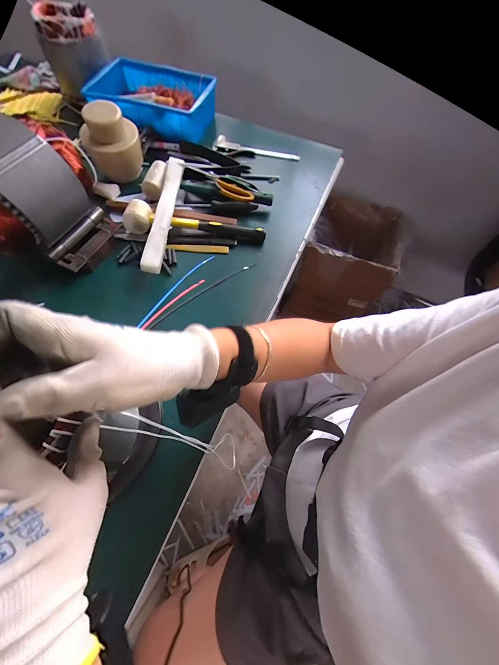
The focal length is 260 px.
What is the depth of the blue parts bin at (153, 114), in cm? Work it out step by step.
Edge pixels: (83, 86), (214, 116)
Real size ≈ 36.1 cm
Apparent size = √((214 - 83)² + (116 - 86)²) = 134 px
Distance = focal length · real size / apparent size = 260 · 36.1 / 134 = 70.0 cm
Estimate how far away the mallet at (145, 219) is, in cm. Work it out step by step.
Edge pixels: (124, 212), (262, 245)
Real size ≈ 29.1 cm
Apparent size = √((262 - 124)² + (245 - 212)²) = 142 px
Distance = focal length · real size / apparent size = 260 · 29.1 / 142 = 53.3 cm
